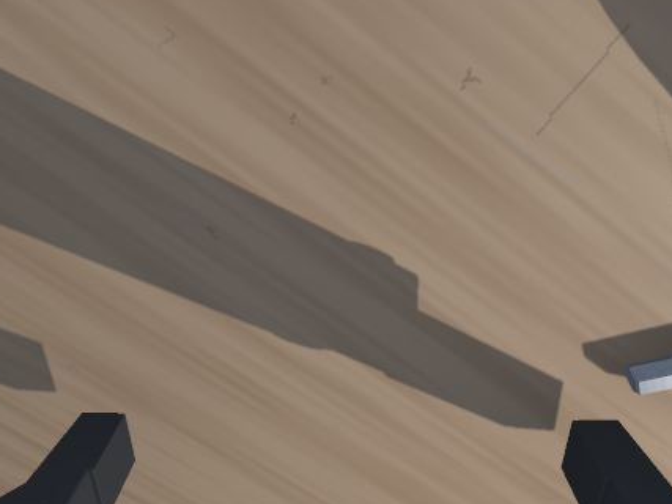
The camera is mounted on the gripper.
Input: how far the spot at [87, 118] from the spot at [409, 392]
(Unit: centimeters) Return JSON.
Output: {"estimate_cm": 9.6}
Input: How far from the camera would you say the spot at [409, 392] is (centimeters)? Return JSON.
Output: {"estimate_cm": 12.8}
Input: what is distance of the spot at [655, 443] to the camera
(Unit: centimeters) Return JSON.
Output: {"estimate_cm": 12.9}
